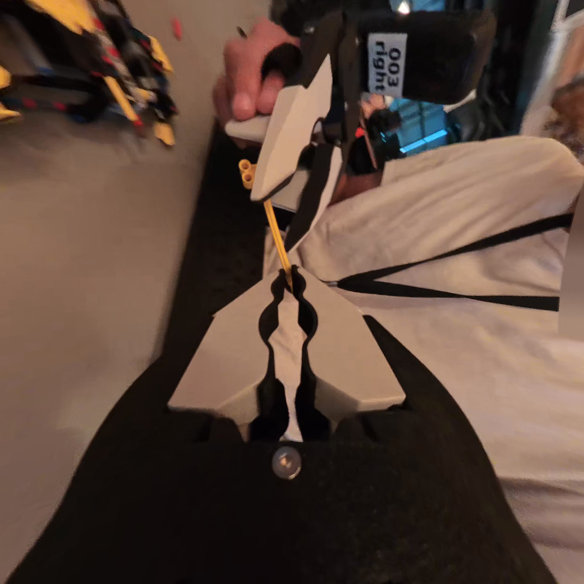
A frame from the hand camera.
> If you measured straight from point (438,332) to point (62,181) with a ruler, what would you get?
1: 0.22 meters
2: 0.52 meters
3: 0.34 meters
3: 0.34 meters
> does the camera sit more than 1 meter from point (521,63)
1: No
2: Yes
2: Yes
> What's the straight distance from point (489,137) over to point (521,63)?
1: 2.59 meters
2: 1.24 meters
2: 1.24 meters
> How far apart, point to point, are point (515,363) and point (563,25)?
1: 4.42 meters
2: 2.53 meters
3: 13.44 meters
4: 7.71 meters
1: 4.42 meters
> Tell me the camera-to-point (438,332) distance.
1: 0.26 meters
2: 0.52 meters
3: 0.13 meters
1: 0.26 meters
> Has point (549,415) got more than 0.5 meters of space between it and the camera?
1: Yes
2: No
2: No
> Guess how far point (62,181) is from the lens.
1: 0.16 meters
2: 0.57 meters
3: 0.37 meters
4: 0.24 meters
1: 0.16 meters
